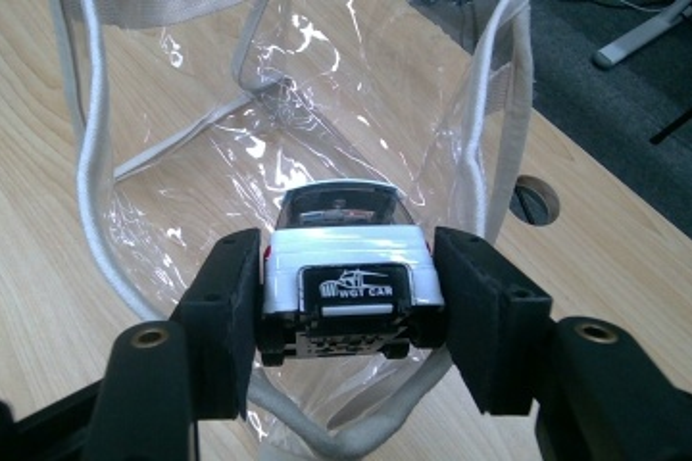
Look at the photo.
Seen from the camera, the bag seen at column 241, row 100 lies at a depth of 36cm.
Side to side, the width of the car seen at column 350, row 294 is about 4cm.
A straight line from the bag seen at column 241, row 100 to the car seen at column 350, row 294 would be 30cm long.
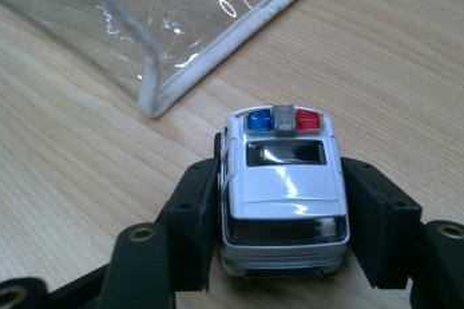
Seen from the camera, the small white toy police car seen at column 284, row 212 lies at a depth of 7cm.
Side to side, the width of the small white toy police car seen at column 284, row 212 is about 3cm.
